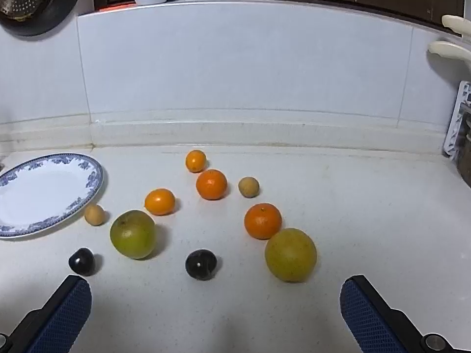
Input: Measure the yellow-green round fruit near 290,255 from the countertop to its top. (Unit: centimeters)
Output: about 4.6 centimeters
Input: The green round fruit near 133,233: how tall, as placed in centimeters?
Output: about 4.5 centimeters
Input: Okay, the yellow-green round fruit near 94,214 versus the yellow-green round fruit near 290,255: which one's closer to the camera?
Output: the yellow-green round fruit near 290,255
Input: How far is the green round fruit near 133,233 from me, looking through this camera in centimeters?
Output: about 28.6 centimeters
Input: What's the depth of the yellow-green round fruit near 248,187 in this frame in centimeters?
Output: about 38.9 centimeters
